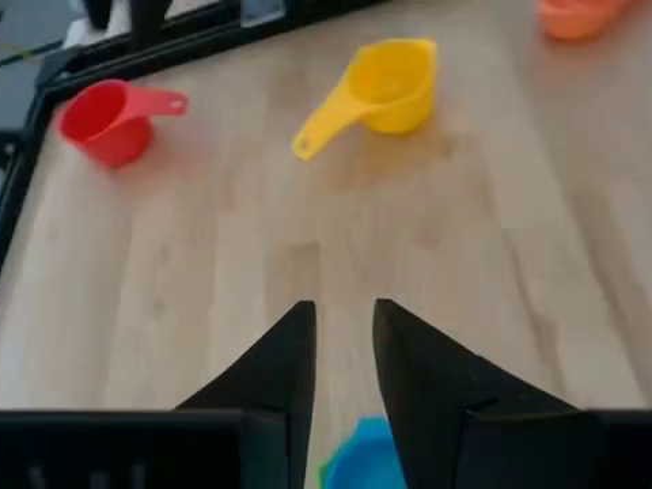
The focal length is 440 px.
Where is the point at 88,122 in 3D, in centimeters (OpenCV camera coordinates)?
(-26.0, -13.3, 47.0)

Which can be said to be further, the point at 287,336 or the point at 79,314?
the point at 79,314

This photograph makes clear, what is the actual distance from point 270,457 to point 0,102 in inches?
117.90

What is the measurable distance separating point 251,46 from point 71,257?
30.6cm

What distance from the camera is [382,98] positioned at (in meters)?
0.39

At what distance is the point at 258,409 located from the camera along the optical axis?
5.8 cm

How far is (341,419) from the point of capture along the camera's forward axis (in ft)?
0.96

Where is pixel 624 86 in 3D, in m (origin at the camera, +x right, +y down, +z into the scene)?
(0.236, -0.126, 0.356)

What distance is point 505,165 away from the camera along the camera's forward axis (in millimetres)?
350

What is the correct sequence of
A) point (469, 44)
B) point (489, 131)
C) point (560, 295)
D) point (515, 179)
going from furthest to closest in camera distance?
point (469, 44) > point (489, 131) > point (515, 179) > point (560, 295)

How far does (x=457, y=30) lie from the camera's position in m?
0.43

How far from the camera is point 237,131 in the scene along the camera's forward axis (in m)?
0.45

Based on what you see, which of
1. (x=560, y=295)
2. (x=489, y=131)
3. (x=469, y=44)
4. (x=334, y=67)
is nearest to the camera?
(x=560, y=295)

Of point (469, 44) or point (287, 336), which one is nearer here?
point (287, 336)

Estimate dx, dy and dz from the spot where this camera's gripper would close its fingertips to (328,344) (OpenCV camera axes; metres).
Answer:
(-0.005, 0.052, 0.209)

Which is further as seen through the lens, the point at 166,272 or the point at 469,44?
the point at 469,44

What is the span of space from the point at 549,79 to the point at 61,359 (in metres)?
0.48

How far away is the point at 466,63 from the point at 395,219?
175 mm

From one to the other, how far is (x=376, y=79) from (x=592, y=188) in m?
0.19

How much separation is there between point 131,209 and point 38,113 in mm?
228

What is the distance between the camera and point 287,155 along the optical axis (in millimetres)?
415

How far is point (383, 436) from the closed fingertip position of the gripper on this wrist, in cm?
16.0

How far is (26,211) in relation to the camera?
47.8 cm

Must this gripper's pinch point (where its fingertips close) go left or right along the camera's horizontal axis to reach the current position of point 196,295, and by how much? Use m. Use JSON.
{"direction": "left", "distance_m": 0.116}

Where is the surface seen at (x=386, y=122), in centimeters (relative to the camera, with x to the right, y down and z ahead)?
(5.0, -10.3, 37.4)

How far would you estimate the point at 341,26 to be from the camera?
0.48 metres

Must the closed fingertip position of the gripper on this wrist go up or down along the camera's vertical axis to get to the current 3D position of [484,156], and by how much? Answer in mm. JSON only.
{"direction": "up", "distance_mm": 91}
